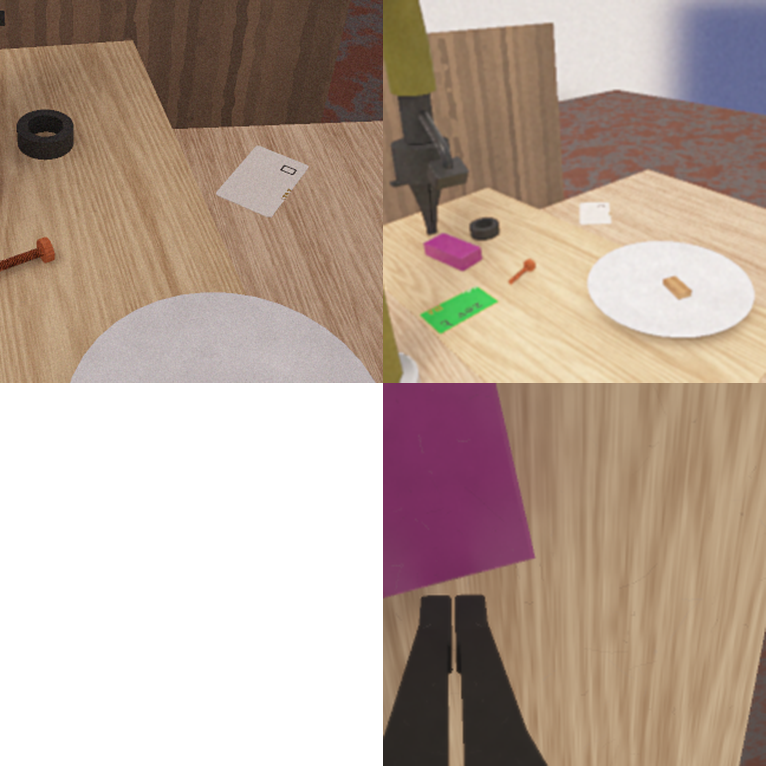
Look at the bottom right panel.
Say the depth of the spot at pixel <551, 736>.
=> Around 202 mm.
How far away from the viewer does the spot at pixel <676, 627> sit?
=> Around 189 mm.
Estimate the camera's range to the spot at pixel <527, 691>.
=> Around 188 mm.
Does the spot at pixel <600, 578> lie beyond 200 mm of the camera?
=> No.
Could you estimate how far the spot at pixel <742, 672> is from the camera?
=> Around 207 mm.
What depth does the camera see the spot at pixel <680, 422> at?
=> Around 151 mm.
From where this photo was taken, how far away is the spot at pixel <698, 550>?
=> Around 175 mm.
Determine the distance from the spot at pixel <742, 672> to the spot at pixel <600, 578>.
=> Around 69 mm.
